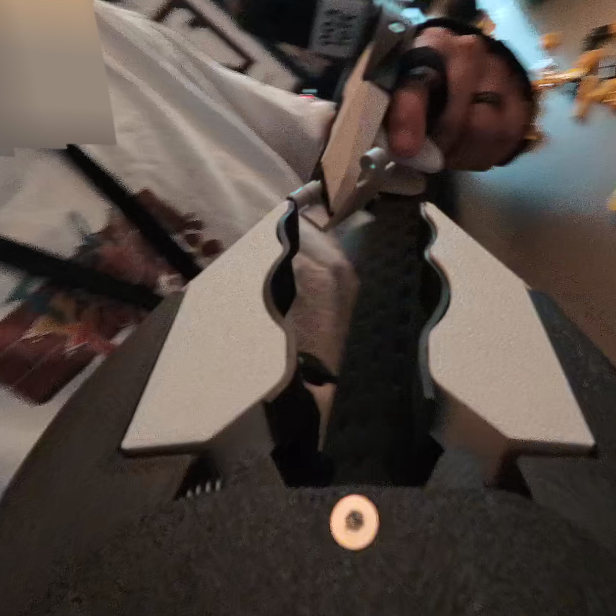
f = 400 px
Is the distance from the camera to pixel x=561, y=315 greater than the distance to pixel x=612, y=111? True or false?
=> false
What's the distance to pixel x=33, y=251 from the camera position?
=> about 265mm
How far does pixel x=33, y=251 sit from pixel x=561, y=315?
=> about 288mm
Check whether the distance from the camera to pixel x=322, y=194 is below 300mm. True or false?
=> true
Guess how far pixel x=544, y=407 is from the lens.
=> about 65mm
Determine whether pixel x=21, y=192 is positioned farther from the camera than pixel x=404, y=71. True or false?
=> true
